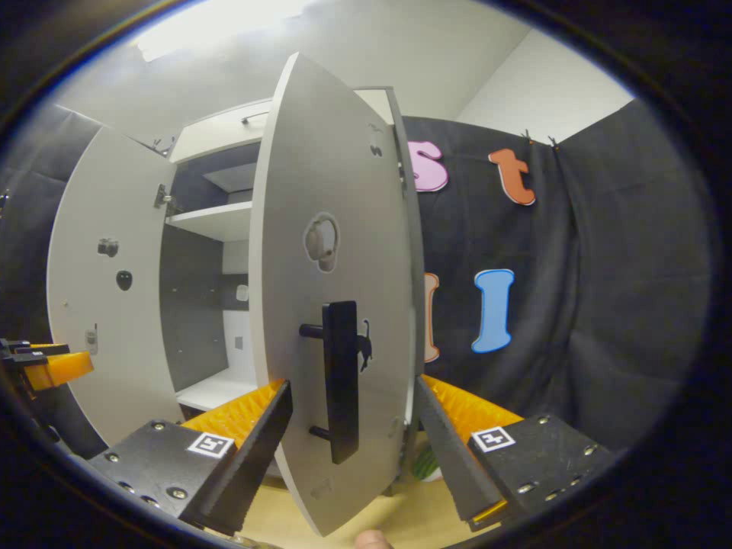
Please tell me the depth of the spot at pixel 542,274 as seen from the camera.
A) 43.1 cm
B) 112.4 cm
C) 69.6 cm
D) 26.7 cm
C
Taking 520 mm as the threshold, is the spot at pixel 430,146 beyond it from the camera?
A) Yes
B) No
A
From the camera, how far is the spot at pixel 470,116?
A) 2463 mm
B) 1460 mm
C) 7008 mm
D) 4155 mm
B
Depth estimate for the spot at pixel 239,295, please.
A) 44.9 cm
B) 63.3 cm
B
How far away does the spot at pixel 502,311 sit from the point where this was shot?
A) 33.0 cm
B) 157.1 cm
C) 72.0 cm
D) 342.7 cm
C
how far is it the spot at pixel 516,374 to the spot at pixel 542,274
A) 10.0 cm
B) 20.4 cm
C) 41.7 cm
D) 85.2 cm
C
